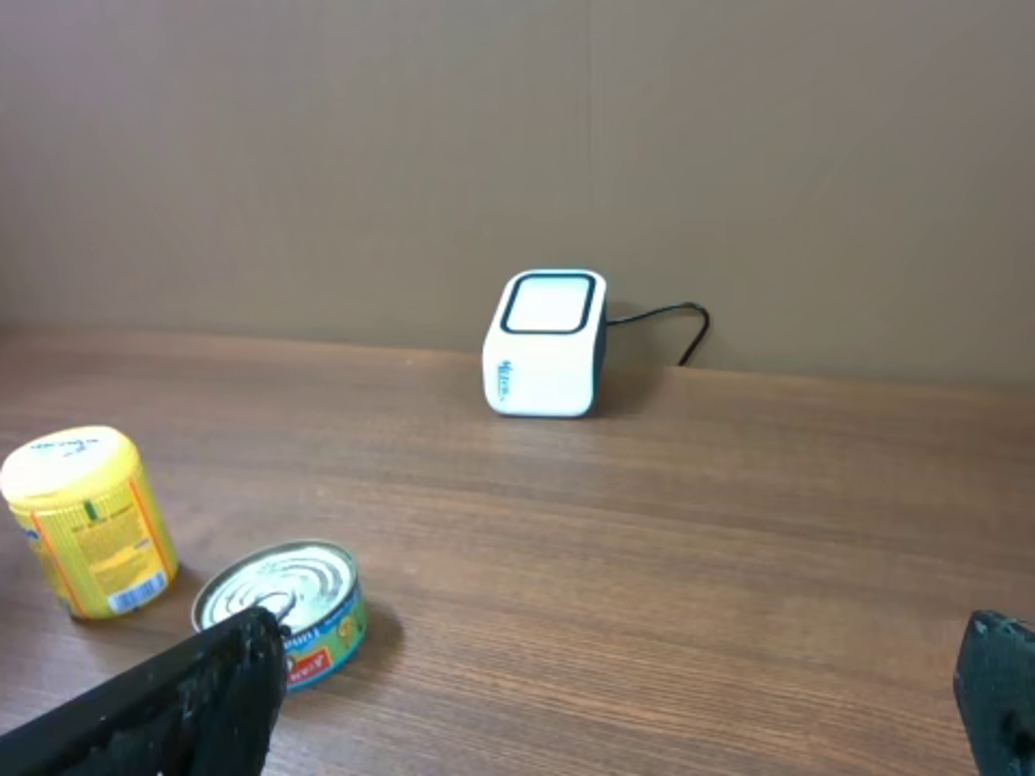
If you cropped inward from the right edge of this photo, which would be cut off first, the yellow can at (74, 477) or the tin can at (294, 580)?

the tin can

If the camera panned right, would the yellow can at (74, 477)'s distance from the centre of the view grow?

yes

